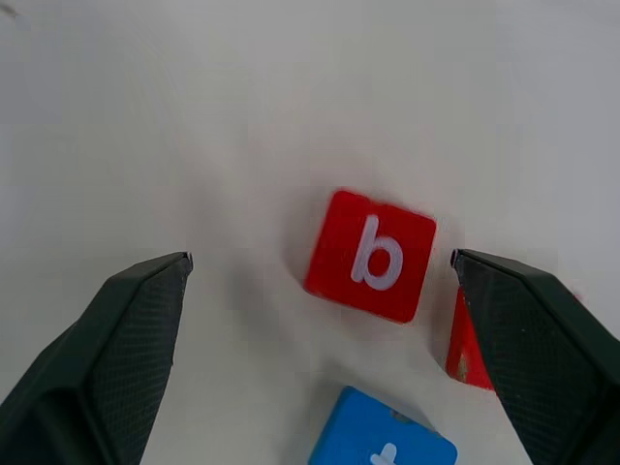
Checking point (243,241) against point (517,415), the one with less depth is point (517,415).
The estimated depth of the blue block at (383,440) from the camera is 10.6cm.
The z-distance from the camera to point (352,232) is 11.6cm.
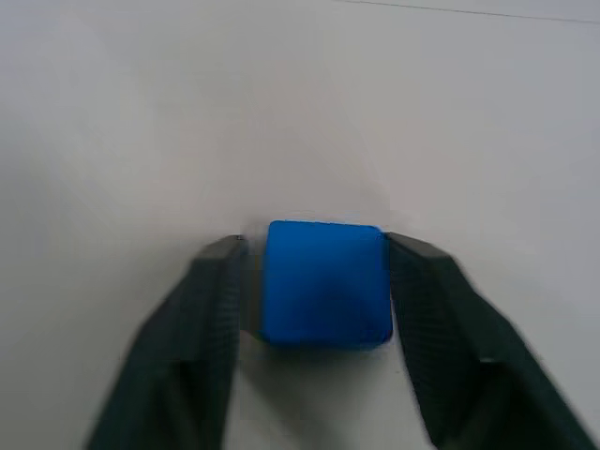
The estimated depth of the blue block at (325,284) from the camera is 8.9cm.
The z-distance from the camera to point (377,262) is 9.5cm.
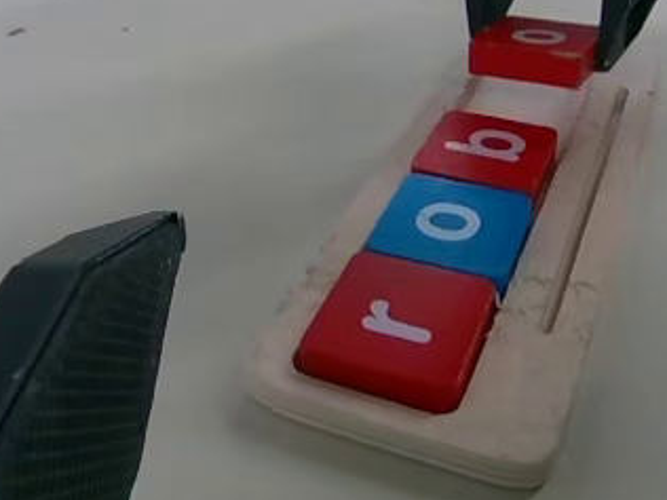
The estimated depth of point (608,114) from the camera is 21.2cm.
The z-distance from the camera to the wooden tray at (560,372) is 14.8cm.
